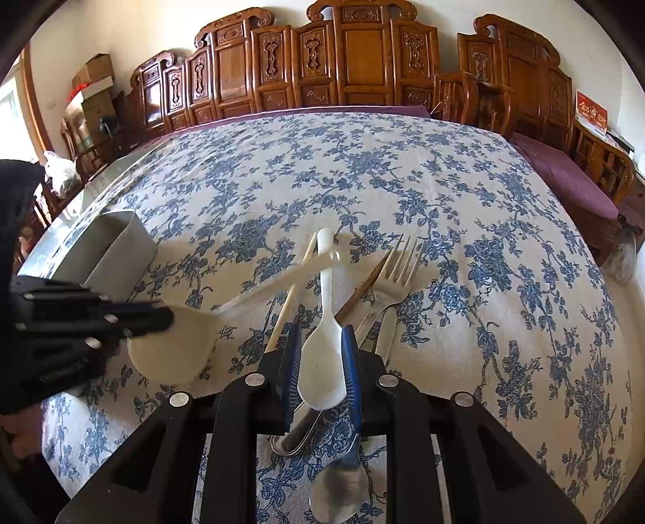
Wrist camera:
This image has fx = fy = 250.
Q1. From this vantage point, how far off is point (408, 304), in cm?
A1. It's roughly 17.1 cm from the lens.

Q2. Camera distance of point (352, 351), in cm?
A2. Close to 10.2 cm.

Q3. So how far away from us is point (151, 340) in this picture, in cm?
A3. 13.1 cm or so.

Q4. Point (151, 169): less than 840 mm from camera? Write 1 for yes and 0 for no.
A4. 1

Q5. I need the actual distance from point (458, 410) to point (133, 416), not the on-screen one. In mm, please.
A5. That's roughly 210 mm.

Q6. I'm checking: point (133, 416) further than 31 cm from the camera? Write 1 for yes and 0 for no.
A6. 0

